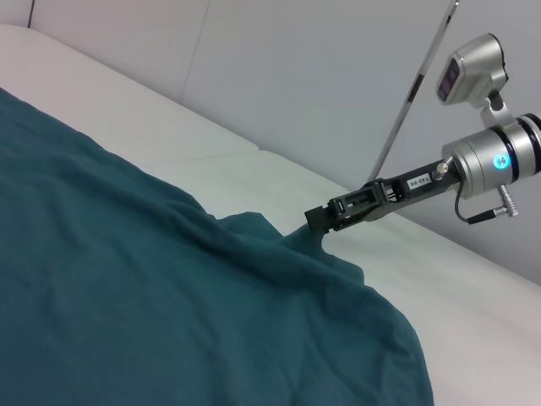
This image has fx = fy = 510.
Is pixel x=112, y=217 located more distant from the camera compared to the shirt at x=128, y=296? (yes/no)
Yes
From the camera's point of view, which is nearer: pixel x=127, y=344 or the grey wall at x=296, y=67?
pixel x=127, y=344
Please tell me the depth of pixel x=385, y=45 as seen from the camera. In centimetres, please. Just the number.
77.6
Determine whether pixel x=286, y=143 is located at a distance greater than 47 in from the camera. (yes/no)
No
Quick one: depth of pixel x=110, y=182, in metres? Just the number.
0.497
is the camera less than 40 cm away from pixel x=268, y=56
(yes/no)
No
